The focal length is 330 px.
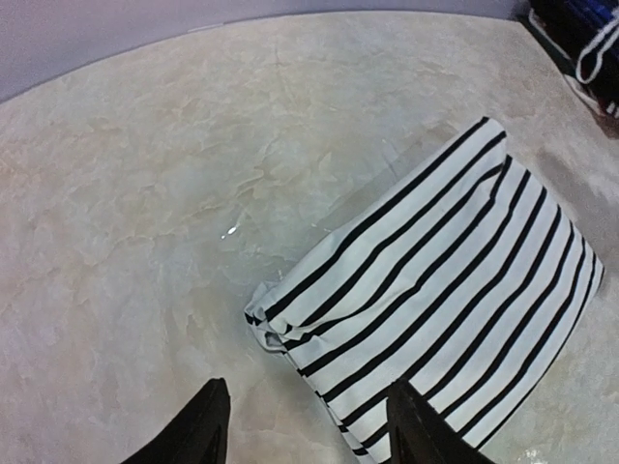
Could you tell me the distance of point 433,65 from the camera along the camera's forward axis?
1.017 feet

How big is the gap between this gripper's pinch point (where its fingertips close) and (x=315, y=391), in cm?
9.5

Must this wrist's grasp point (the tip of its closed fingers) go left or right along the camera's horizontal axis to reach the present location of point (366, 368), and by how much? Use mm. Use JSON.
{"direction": "right", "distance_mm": 33}

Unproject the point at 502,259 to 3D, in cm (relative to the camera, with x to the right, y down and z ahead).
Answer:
(13.0, 2.2, 19.3)

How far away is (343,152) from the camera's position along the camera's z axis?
26.0 centimetres

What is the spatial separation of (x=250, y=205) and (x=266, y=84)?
0.409 feet

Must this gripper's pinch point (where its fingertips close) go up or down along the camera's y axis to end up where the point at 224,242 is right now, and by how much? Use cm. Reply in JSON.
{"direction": "up", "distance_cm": 4.2}

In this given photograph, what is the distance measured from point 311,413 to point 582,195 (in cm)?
33.3

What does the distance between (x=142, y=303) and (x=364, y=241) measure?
15.7cm

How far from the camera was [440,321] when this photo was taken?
18.8 cm

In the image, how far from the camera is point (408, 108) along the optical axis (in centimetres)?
28.2

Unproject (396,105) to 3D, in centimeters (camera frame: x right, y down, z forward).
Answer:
(8.2, -11.2, 28.2)

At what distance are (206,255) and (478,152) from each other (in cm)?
20.6

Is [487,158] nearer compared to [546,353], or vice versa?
[546,353]

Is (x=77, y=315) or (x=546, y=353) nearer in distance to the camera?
(x=546, y=353)

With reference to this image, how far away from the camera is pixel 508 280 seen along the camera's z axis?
0.188 m

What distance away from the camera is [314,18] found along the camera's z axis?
1.081 ft

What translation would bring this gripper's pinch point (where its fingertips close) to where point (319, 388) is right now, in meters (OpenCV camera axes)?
(0.007, 0.038, 0.077)

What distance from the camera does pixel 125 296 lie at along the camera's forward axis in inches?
8.22

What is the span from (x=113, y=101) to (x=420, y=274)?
1.041 feet

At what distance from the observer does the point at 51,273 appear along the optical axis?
210 millimetres

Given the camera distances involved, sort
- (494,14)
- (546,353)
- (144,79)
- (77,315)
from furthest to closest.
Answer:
(494,14), (144,79), (77,315), (546,353)

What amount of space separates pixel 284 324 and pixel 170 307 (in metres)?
0.089

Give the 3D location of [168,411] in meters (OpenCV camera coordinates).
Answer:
(-0.092, 0.123, 0.182)

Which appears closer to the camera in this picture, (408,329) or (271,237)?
(408,329)

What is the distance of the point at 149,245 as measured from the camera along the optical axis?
22.4 centimetres

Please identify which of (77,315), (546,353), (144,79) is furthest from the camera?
(144,79)
